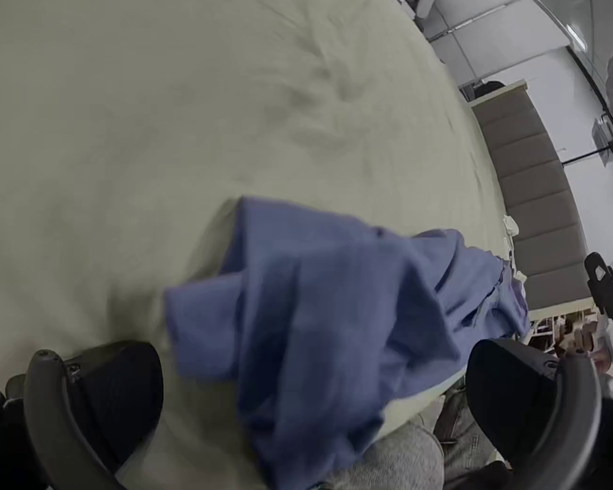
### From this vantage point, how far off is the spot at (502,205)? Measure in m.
0.949

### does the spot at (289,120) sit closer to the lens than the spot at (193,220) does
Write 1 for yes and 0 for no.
0

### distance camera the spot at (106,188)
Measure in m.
0.071

